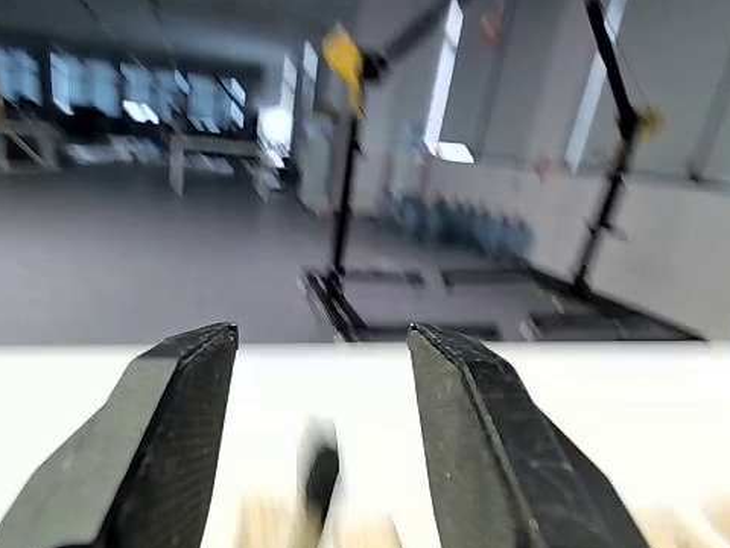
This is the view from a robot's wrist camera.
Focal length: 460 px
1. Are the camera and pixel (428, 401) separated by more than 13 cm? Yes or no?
no
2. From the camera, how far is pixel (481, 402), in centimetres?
6.7
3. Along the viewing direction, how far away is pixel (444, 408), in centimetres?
7.8
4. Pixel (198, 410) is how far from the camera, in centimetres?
7.3
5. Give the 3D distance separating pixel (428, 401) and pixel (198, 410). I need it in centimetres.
4.1
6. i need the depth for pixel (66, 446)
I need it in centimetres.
5.7
